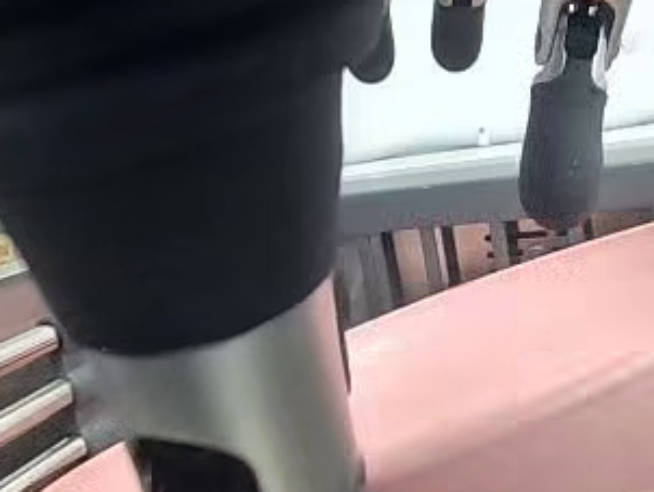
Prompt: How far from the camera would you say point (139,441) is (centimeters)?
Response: 6.6 cm

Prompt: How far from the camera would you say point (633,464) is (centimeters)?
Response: 8.2 cm

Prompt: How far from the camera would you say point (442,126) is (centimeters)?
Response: 42.1 cm

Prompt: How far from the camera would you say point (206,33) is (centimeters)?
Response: 4.5 cm

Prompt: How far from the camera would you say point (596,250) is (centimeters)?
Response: 23.7 cm

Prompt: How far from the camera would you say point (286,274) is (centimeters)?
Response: 5.8 cm

